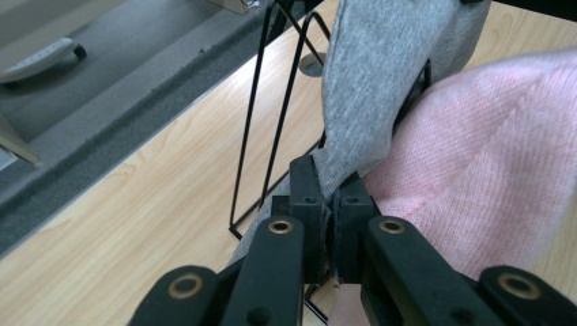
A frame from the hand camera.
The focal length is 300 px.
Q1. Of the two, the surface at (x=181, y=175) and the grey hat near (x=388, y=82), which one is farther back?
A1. the surface at (x=181, y=175)

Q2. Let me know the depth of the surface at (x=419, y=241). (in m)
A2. 0.066 m

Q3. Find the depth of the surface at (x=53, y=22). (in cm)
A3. 96.1 cm

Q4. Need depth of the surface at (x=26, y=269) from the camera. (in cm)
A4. 28.3 cm

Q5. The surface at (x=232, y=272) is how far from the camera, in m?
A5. 0.069 m

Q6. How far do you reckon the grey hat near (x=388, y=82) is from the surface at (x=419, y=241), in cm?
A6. 4.7 cm

